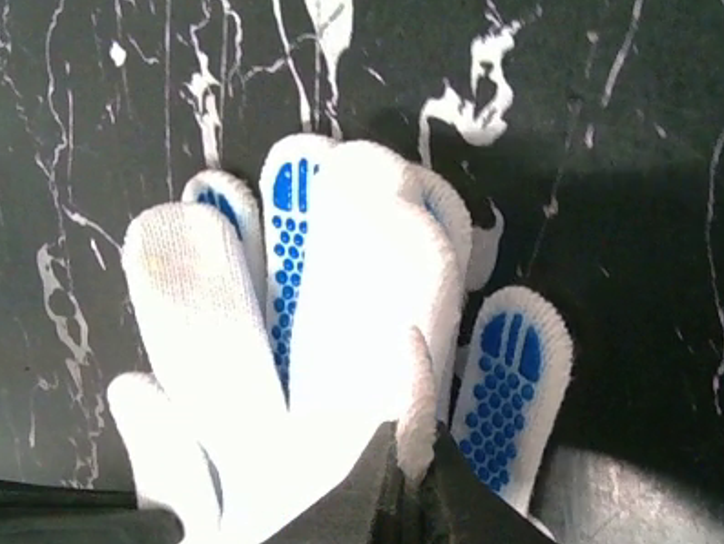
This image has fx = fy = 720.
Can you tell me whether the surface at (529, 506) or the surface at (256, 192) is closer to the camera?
the surface at (529, 506)
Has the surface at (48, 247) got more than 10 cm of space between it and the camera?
yes
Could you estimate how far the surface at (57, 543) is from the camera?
21.3 cm
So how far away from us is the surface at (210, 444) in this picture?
20.1 cm
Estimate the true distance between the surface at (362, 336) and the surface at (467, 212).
3.5 cm
